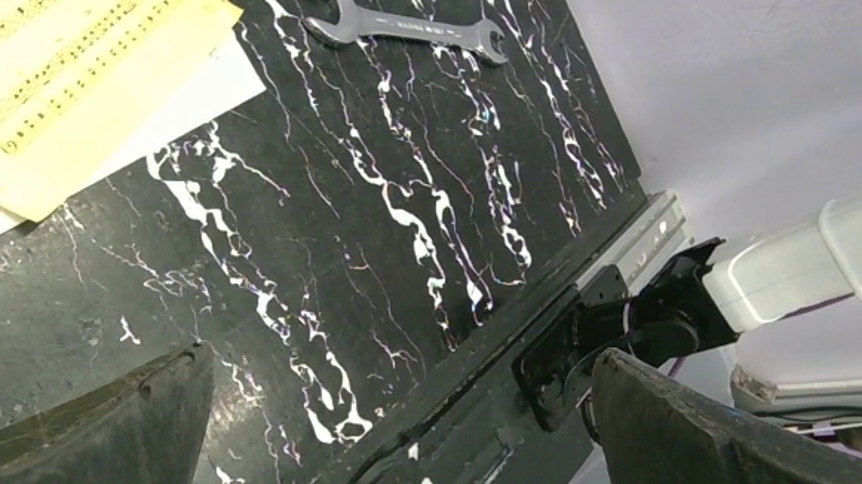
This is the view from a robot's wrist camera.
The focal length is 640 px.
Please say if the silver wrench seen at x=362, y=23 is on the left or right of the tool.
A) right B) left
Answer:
B)
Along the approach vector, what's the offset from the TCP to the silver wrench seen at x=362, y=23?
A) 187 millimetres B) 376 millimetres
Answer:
B)
